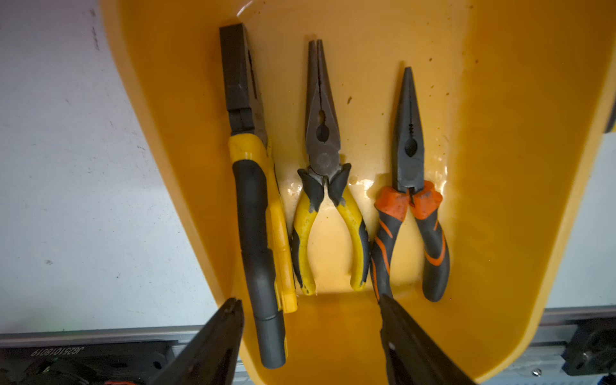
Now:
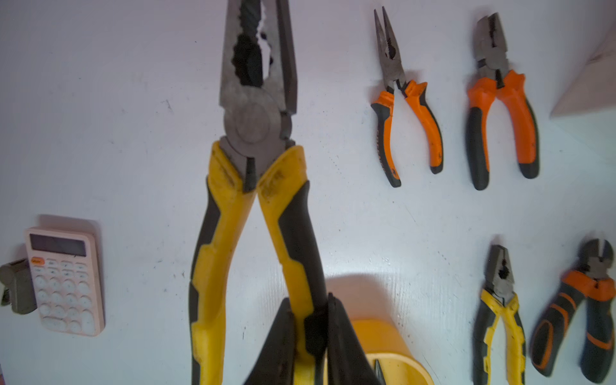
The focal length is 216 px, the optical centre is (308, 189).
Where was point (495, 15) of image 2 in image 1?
out of view
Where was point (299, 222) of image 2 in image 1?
moved
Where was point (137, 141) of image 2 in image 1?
out of view
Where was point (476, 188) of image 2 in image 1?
out of view
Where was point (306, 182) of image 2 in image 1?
moved
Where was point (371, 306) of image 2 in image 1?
out of view
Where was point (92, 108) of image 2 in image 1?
out of view
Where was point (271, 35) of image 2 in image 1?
moved
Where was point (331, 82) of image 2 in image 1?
out of view
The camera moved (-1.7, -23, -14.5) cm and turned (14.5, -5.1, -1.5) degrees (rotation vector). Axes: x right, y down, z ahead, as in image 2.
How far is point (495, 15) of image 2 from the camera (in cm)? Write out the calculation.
Same point in image 1: out of view, so can't triangulate
Depth ≈ 21.3 cm
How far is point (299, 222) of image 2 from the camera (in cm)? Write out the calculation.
Same point in image 1: it moved, so can't triangulate
Depth ≈ 8.1 cm
